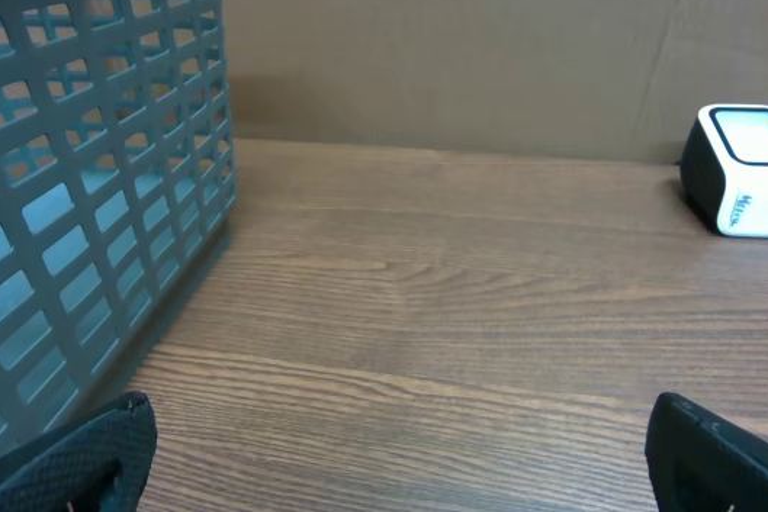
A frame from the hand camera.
Operator: Does the basket located at (60, 195) appear on the right-hand side relative to the gripper? Return a boolean.
Robot: false
Operator: Estimate how far from the lens the basket located at (60, 195) is.
Robot: approx. 0.220 meters
